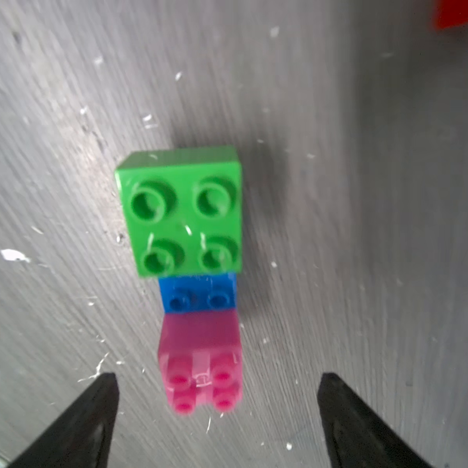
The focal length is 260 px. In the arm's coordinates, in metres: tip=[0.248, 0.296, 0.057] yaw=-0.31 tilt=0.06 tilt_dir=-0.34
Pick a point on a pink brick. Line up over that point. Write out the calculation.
Pink brick: at (200, 361)
Where the gripper would land: (228, 381)
Error right in the image ≈ -0.010 m
Error up in the image ≈ 0.007 m
Image right, in the arm's axes = (cos(yaw), sin(yaw)) = (cos(-0.31), sin(-0.31)) = (0.952, -0.305)
Image up, in the arm's axes = (-sin(yaw), cos(yaw)) = (0.305, 0.952)
Move = error right · image right + error up · image up = -0.010 · (0.952, -0.305) + 0.007 · (0.305, 0.952) = (-0.007, 0.010) m
Target = tip + move = (0.248, 0.296) + (-0.007, 0.010) = (0.241, 0.306) m
Distance to move = √((-0.007)² + 0.010²) = 0.012 m
Already lined up (within 0.02 m)? 0.012 < 0.02, so yes
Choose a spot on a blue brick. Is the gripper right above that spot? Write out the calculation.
Blue brick: at (198, 298)
Where the gripper would land: (228, 381)
Error right in the image ≈ -0.011 m
Error up in the image ≈ 0.020 m
Image right, in the arm's axes = (cos(yaw), sin(yaw)) = (cos(-0.31), sin(-0.31)) = (0.952, -0.305)
Image up, in the arm's axes = (-sin(yaw), cos(yaw)) = (0.305, 0.952)
Move = error right · image right + error up · image up = -0.011 · (0.952, -0.305) + 0.020 · (0.305, 0.952) = (-0.004, 0.022) m
Target = tip + move = (0.248, 0.296) + (-0.004, 0.022) = (0.244, 0.318) m
Distance to move = √((-0.004)² + 0.022²) = 0.022 m
Lined up (within 0.02 m)? 0.022 ≥ 0.02, so no
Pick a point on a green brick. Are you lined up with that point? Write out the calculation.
Green brick: at (184, 211)
Where the gripper would land: (228, 381)
Error right in the image ≈ -0.011 m
Error up in the image ≈ 0.061 m
Image right, in the arm's axes = (cos(yaw), sin(yaw)) = (cos(-0.31), sin(-0.31)) = (0.952, -0.305)
Image up, in the arm's axes = (-sin(yaw), cos(yaw)) = (0.305, 0.952)
Move = error right · image right + error up · image up = -0.011 · (0.952, -0.305) + 0.061 · (0.305, 0.952) = (0.008, 0.061) m
Target = tip + move = (0.248, 0.296) + (0.008, 0.061) = (0.256, 0.357) m
Distance to move = √(0.008² + 0.061²) = 0.062 m
Lined up (within 0.02 m)? 0.062 ≥ 0.02, so no
